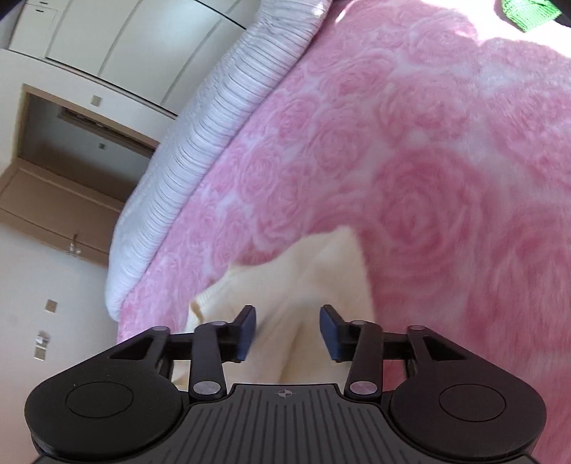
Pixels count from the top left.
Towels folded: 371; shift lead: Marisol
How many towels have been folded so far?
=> So far, 371 towels have been folded.
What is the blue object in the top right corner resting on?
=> That object is green, not blue; it's on the pink blanket.
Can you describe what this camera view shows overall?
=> A black two-fingered gripper reaches in from the bottom of the view over a soft, patterned surface with a pale, cream-coloured cloth-like item between its fingers. Pale furniture with an open compartment stands at the upper left, and a bit of something green shows in the top right corner.
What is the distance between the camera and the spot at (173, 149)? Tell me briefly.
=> About 26.0in from the camera.
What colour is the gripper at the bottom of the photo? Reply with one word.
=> Black
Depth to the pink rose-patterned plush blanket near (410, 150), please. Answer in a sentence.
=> It's 8.9in away.
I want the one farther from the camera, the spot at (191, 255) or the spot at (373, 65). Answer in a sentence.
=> It would be the spot at (191, 255).
